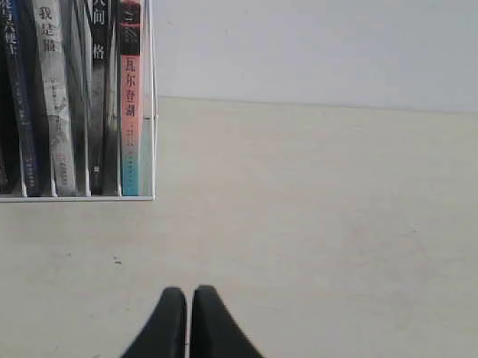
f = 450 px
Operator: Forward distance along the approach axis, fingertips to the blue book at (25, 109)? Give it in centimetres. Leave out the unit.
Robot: 30.3
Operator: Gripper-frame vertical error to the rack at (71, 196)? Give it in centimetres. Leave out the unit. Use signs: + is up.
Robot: -8.4
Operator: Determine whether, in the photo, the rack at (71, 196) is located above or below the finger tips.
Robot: above
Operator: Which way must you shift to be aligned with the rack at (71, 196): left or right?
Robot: left
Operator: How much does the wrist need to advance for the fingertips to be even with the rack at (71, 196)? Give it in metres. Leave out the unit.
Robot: 0.328
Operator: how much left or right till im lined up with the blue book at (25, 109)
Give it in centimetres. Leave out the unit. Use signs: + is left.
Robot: 14.5
